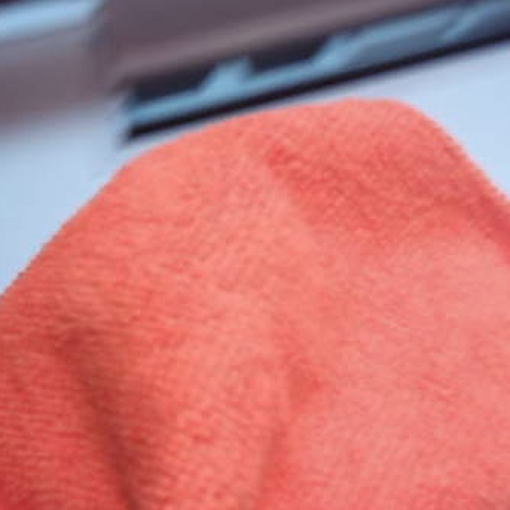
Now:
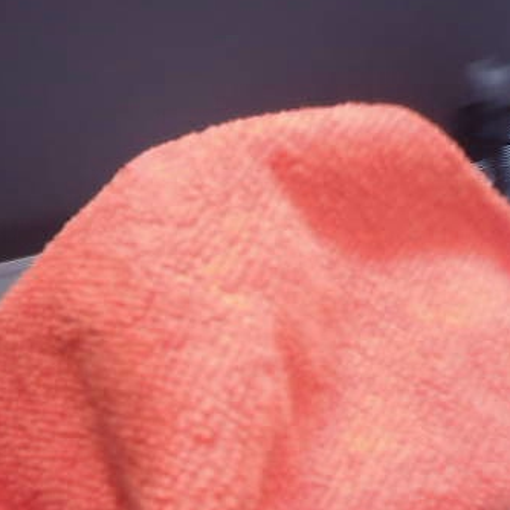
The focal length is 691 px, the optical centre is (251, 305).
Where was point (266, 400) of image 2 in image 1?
moved
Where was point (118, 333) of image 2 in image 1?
moved
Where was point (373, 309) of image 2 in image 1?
moved
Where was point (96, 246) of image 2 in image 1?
moved
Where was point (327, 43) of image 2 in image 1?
out of view
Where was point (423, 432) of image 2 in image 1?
moved
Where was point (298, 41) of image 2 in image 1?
out of view
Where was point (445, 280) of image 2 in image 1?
moved
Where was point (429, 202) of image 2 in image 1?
moved
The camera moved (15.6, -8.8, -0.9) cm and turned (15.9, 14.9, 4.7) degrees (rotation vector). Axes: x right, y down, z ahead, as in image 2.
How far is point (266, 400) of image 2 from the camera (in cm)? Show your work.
Match in image 1: it moved, so can't triangulate
Depth by eye: about 10.5 cm
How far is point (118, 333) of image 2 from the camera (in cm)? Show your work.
Match in image 1: it moved, so can't triangulate
Depth by eye: about 10.4 cm
